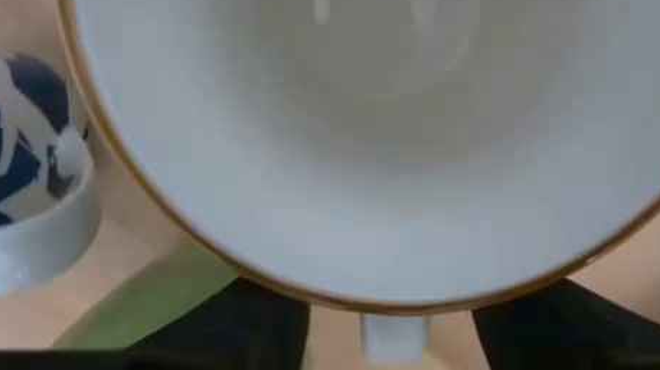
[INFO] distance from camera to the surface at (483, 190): 7 centimeters
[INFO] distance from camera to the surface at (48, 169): 15 centimeters
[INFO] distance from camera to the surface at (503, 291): 7 centimeters
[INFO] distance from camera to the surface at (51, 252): 11 centimeters
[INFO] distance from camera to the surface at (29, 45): 18 centimeters
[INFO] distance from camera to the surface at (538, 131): 7 centimeters
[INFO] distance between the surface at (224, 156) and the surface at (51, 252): 6 centimeters
